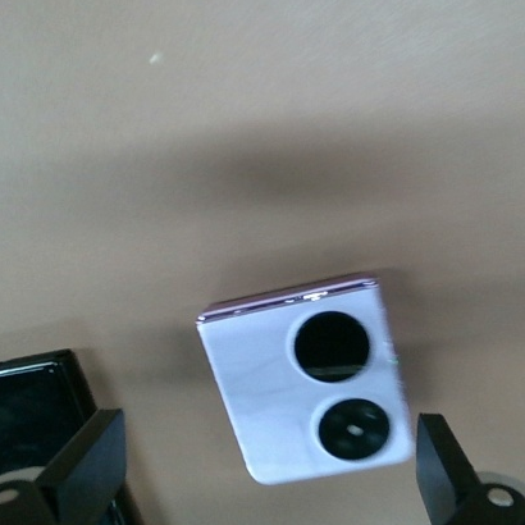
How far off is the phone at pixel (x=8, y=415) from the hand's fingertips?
approx. 5.4 in

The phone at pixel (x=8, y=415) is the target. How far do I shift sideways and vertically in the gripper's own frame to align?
4.8 in left; 0.9 in down

